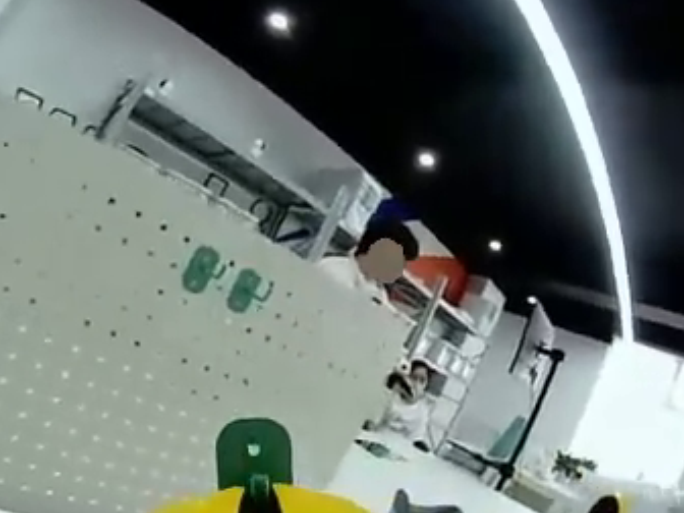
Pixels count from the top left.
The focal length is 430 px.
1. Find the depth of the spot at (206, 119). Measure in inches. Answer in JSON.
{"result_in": 111.1}
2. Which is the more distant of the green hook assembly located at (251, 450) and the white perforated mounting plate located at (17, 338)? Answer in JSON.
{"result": "white perforated mounting plate"}
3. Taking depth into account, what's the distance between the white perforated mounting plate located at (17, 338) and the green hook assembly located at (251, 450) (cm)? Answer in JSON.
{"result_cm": 27.3}
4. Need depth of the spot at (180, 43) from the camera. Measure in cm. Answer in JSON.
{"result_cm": 260.0}
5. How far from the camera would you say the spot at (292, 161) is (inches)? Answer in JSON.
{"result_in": 132.9}
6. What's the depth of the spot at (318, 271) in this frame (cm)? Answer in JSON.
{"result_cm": 46.7}
